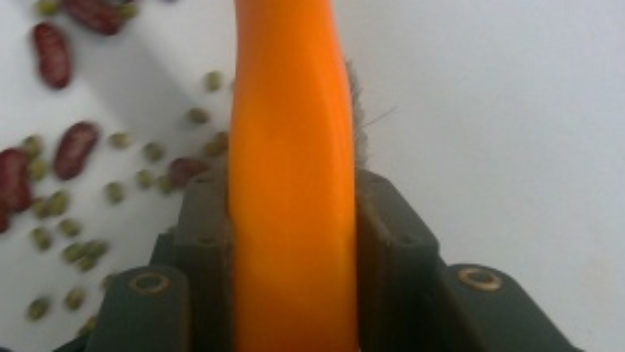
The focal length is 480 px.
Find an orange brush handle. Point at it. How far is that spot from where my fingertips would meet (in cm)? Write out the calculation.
Where the fingertips would meet: at (287, 241), depth: about 11.2 cm
Orange brush handle: at (291, 163), depth: about 7.0 cm
Ahead = object depth - fingertip depth = 7.0 - 11.2 = -4.2 cm
Right of the fingertips: about -0.3 cm
Down from the fingertips: about -1.4 cm
Distance = sqrt(ahead^2 + right^2 + down^2) = sqrt((-4.2)^2 + (-0.3)^2 + (-1.4)^2) = 4.4 cm
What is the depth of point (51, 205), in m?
0.12
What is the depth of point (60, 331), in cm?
12.0
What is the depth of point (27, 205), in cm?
11.7
